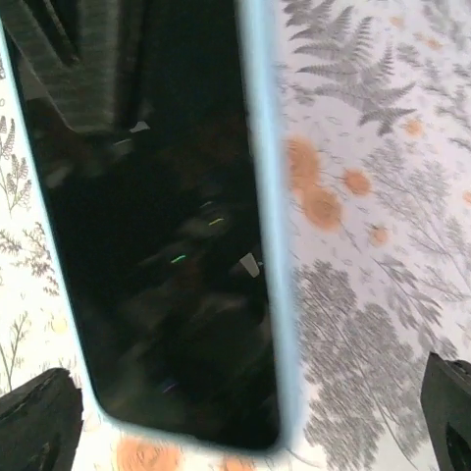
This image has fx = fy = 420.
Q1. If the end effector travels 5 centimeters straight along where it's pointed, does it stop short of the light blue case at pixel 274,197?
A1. No

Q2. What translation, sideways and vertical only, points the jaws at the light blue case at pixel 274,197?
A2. Right: 0.3 centimeters; up: 3.8 centimeters

